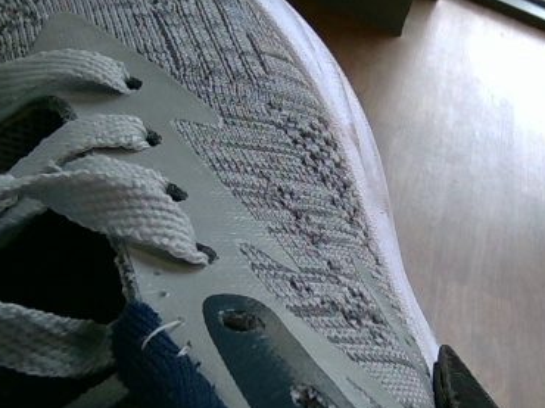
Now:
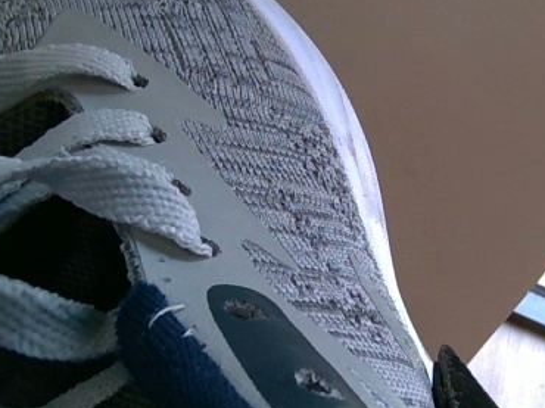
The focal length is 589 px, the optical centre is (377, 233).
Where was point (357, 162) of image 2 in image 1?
[360, 153]
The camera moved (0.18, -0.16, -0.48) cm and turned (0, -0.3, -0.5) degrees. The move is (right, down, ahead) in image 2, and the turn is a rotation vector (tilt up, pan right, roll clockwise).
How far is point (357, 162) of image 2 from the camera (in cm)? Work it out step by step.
In image 1: (360, 153)
Lens distortion: small
Corrected for the turn = (360, 153) rotated by (0, 0.3, 0.5) degrees = (364, 153)
Shift in y = 153 - 162 = -9 px, too small to triangulate
Estimated depth: about 11.6 cm
